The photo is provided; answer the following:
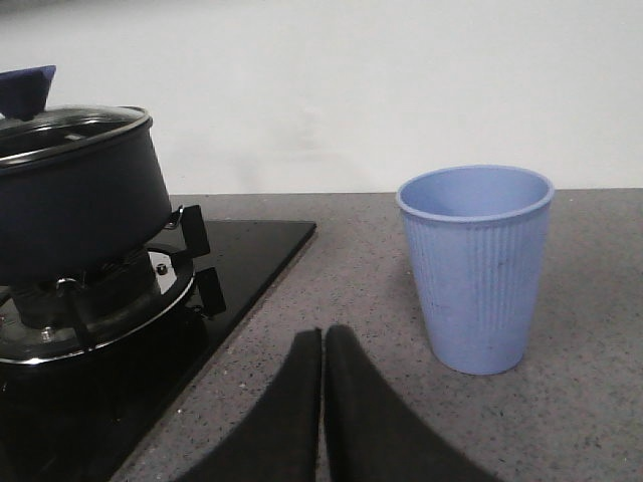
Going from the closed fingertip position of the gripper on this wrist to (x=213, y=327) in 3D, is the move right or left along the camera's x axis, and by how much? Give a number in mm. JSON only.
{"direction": "left", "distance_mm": 83}

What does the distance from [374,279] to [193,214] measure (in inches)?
6.72

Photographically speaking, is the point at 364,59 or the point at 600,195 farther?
the point at 364,59

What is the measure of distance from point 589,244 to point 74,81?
0.630 meters

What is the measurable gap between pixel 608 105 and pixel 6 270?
54.3 cm

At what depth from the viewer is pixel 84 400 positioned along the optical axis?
31.1 centimetres

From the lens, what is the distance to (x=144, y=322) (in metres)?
0.372

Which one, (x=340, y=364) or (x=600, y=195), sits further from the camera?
(x=600, y=195)

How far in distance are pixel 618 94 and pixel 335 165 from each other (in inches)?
11.97

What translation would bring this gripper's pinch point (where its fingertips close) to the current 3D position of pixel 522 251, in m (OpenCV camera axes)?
(0.096, -0.022, 0.126)

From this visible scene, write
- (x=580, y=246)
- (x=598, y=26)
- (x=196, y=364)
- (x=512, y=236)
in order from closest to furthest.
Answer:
(x=512, y=236) → (x=196, y=364) → (x=580, y=246) → (x=598, y=26)

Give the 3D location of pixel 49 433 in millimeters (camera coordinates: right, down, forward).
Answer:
(-161, 118, 289)

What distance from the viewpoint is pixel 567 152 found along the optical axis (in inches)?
20.67

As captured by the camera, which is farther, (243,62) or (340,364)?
(243,62)

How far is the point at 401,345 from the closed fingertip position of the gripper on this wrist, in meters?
0.214

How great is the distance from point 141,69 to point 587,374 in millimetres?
581

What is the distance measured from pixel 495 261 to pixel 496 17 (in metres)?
0.352

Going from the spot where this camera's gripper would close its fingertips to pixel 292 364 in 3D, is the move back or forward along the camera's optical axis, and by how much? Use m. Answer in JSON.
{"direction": "back", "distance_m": 0.024}

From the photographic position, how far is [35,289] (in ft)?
1.164

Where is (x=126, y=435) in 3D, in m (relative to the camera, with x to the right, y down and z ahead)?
(-0.112, 0.115, 0.278)

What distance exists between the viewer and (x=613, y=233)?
1.370 feet

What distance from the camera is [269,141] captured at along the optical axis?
613 mm

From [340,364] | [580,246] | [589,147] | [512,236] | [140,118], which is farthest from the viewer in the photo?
[589,147]

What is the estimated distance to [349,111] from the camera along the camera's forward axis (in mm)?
571

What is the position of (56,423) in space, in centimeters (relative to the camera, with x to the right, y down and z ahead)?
(-16.0, 11.5, 29.5)

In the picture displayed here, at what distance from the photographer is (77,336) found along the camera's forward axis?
1.166ft

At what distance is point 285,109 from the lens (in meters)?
0.590
